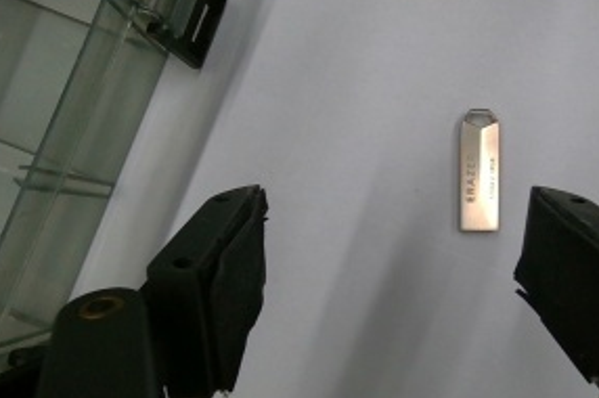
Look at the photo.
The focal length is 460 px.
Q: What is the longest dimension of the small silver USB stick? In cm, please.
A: That's around 3.9 cm.
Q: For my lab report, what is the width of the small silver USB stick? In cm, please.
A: About 1.2 cm, judging by the image.
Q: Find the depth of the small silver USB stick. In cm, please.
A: The camera is 14.4 cm from the small silver USB stick.
